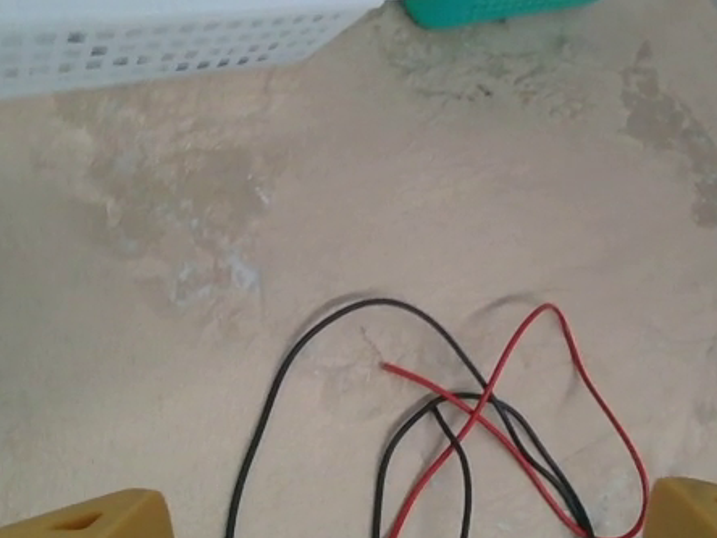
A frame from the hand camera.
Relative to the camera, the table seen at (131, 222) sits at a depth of 283mm.
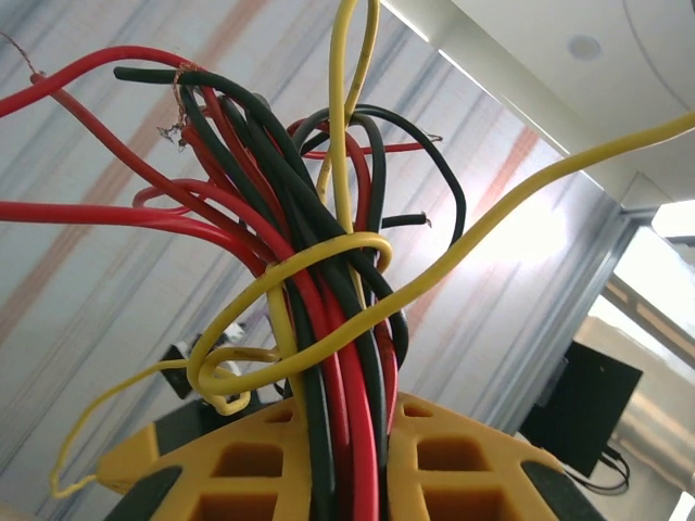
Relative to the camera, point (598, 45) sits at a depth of 678mm.
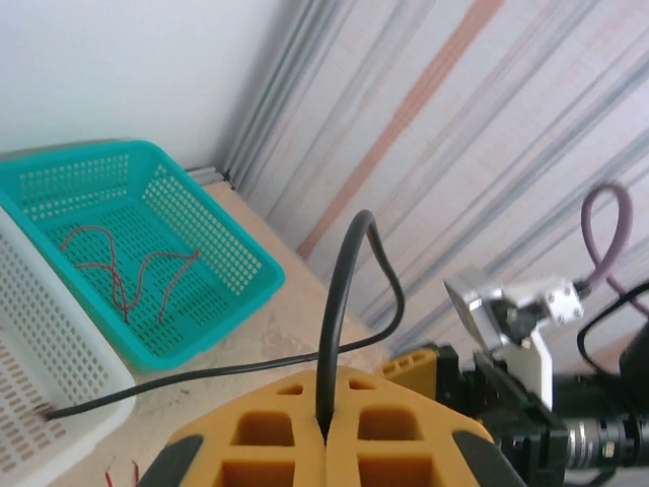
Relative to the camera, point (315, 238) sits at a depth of 884mm.
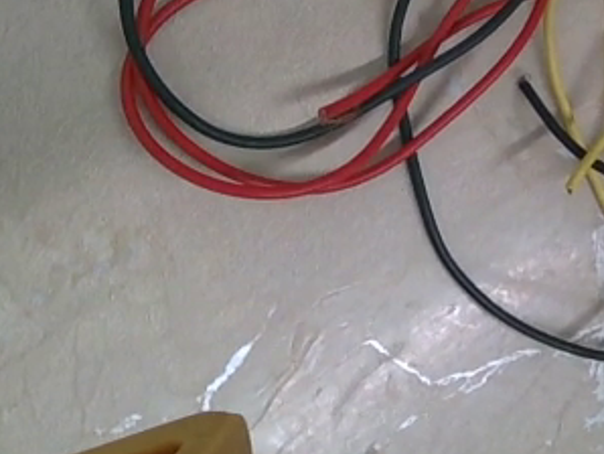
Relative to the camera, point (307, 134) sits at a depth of 209mm.
